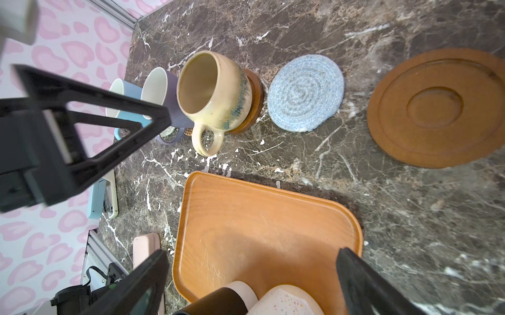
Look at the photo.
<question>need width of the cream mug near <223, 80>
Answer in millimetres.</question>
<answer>102 millimetres</answer>
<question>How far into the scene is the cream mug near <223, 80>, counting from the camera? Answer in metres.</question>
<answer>Somewhere near 0.221 metres.</answer>
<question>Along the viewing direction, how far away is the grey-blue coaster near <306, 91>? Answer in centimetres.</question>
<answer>The depth is 24.9 centimetres.</answer>
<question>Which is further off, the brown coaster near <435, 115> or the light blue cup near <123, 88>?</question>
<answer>The light blue cup is farther.</answer>
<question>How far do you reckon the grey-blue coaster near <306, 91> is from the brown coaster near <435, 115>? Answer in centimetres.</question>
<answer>Around 13.7 centimetres, point to point.</answer>
